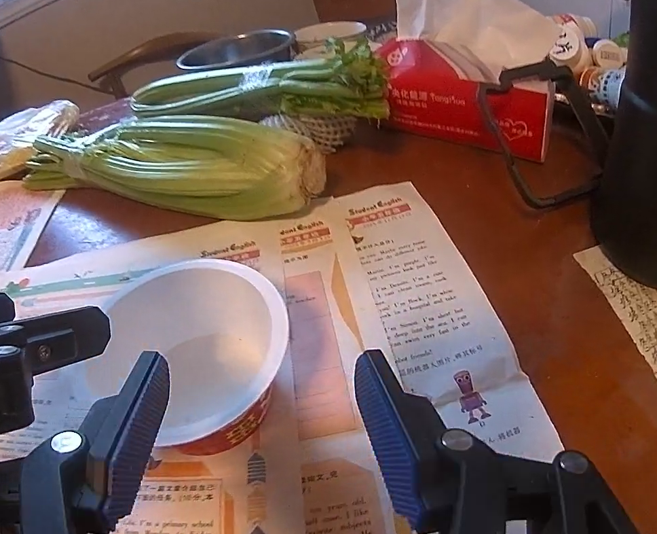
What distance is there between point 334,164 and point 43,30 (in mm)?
1249

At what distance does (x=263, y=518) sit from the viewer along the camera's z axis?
162 mm

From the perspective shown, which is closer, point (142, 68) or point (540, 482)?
point (540, 482)

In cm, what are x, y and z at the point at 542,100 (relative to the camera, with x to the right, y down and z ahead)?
(17.7, -12.9, 28.6)

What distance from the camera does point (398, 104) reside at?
0.365 metres

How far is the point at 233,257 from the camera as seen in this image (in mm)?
291

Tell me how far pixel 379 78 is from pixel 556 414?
24.4 centimetres

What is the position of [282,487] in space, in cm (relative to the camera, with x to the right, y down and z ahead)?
(-1.8, 10.2, 17.3)

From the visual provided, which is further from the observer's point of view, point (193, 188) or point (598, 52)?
point (598, 52)

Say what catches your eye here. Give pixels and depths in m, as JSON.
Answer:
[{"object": "red tissue box", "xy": [467, 103], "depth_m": 0.326}]

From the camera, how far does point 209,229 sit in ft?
1.043

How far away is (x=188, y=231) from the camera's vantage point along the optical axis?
0.320m

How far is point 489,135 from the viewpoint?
0.339m

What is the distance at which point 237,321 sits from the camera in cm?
22.5

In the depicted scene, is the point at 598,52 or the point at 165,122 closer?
the point at 165,122

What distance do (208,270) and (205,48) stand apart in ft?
1.508

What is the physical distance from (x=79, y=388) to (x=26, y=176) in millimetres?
361

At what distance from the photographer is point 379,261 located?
0.900 ft
